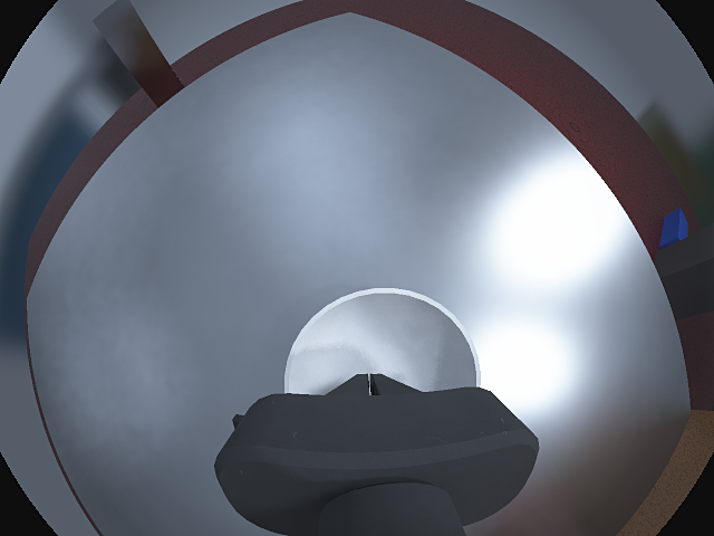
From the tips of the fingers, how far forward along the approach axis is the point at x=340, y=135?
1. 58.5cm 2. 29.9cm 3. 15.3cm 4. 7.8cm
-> 4.
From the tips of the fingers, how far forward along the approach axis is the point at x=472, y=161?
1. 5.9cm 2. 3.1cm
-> 1.
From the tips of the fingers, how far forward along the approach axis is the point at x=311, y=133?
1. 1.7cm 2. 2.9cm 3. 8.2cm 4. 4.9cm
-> 3.
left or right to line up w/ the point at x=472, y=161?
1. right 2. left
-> 1.
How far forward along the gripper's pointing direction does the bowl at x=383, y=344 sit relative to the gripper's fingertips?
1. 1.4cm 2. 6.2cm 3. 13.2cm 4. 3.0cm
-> 1.
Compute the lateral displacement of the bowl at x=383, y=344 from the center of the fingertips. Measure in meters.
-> 0.011m right.
